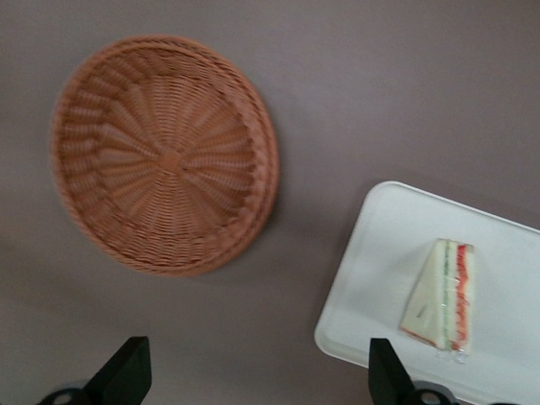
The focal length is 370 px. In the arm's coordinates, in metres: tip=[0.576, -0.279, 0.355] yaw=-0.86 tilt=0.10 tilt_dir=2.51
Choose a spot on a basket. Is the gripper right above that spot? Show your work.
Basket: pixel (165, 160)
Where the gripper would land: (305, 213)
Error right in the picture: about -0.187 m
Error up in the picture: about 0.074 m
Picture right, in the arm's axes = (cos(yaw), sin(yaw)) = (cos(-0.86), sin(-0.86)) = (0.652, -0.758)
Picture up, in the arm's axes = (-sin(yaw), cos(yaw)) = (0.758, 0.652)
Move = error right * picture right + error up * picture up = -0.187 * (0.652, -0.758) + 0.074 * (0.758, 0.652) = (-0.066, 0.190) m
Goal = tip + move = (0.576, -0.279) + (-0.066, 0.190) = (0.510, -0.089) m
Distance to move = sqrt((-0.066)^2 + 0.190^2) = 0.201 m
Lined up (within 0.02 m)? 0.201 >= 0.02, so no
